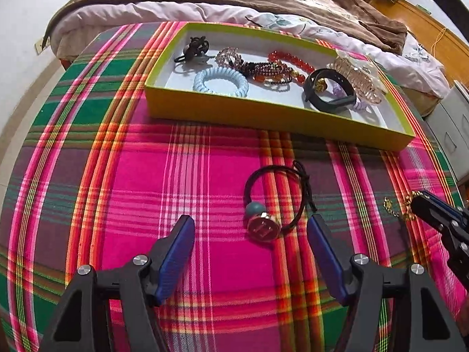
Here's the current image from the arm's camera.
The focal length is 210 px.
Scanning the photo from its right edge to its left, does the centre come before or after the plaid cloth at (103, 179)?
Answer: before
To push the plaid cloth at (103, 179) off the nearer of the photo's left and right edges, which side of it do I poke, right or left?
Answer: right
